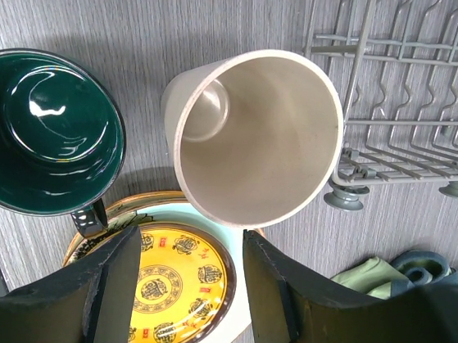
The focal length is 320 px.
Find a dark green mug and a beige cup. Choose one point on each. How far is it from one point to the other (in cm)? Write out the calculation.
Dark green mug: pixel (33, 128), depth ≈ 23.1 cm
Beige cup: pixel (253, 119), depth ≈ 24.1 cm
Difference in the image plane ≈ 16.1 cm
Depth difference = 24.1 − 23.1 = 1.0 cm
Distance = √(difference in the image plane² + depth difference²) = √(16.1² + 1.0²) = 16.1 cm
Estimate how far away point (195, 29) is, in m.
0.241
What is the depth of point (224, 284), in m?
0.308
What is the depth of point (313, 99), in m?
0.164
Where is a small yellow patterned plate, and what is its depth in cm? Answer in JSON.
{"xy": [185, 277], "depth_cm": 30.1}
